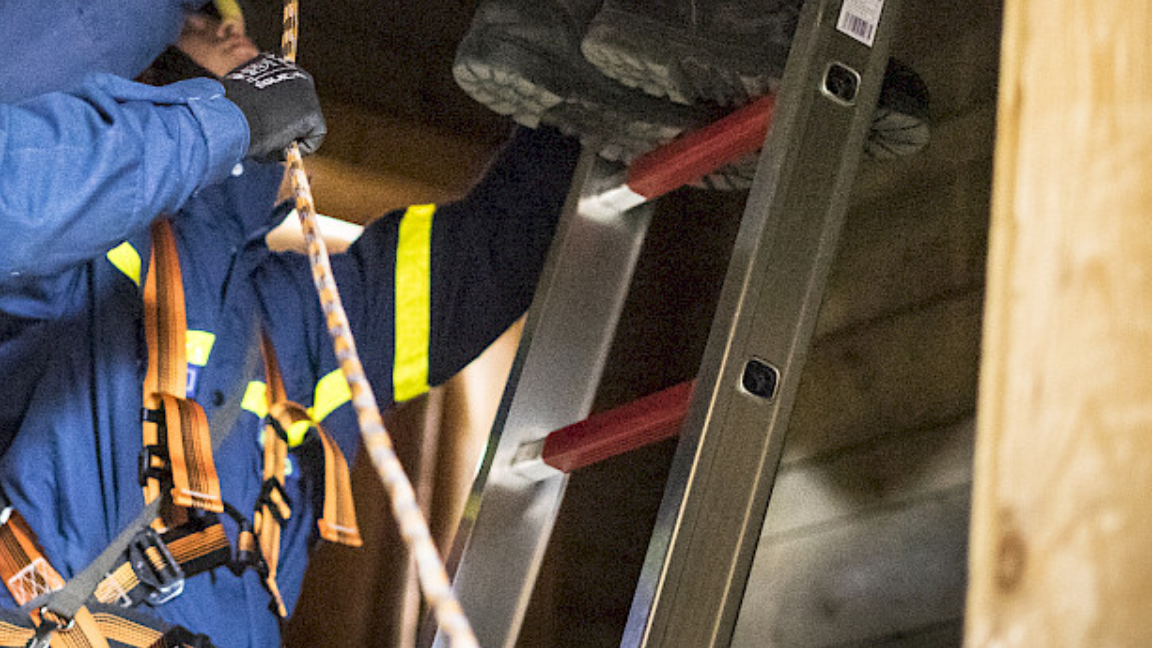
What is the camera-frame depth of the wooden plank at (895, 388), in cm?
307.8
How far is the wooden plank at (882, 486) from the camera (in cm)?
302.0
